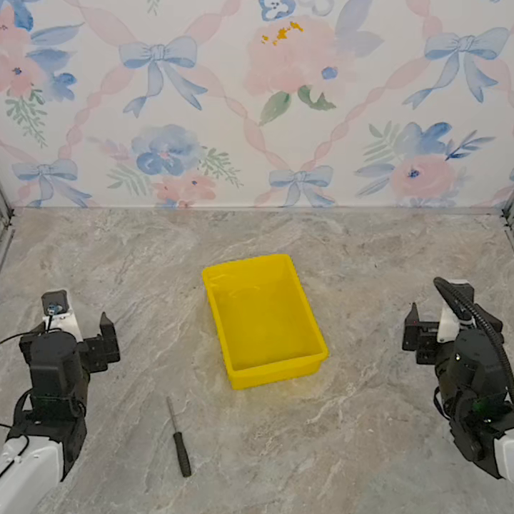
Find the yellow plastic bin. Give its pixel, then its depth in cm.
(275, 337), 100.1 cm
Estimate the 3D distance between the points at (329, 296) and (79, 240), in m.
0.553
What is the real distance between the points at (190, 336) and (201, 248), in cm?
22.0
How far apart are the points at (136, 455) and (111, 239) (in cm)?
48.4
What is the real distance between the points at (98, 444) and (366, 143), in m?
0.791
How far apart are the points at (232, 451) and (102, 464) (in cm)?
21.4
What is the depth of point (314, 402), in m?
0.938
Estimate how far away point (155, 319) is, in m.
1.047
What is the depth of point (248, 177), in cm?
119.6
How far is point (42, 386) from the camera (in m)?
0.656
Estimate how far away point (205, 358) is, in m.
0.994
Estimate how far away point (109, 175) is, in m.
1.187
